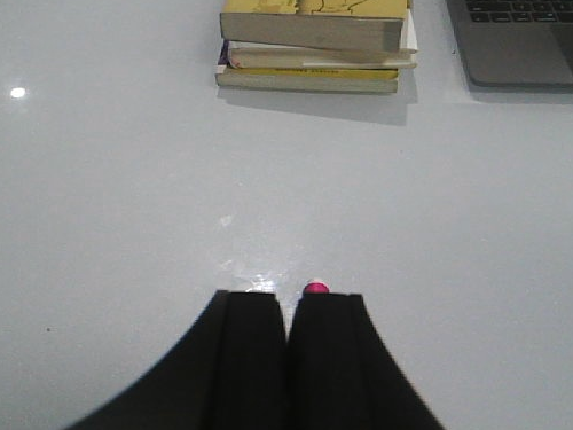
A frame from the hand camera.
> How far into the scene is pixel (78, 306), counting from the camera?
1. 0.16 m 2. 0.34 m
2
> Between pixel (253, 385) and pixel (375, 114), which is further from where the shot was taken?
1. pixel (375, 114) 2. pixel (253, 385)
1
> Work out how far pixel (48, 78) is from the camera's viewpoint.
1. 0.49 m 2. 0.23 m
1
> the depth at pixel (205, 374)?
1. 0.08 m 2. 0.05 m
1
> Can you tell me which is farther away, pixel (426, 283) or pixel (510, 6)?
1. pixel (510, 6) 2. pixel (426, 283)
1
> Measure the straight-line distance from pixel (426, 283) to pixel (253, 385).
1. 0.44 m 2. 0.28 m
2
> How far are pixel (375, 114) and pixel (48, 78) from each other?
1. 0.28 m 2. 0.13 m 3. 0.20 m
1
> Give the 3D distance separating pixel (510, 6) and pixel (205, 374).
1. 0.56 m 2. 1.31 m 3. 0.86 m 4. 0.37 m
1
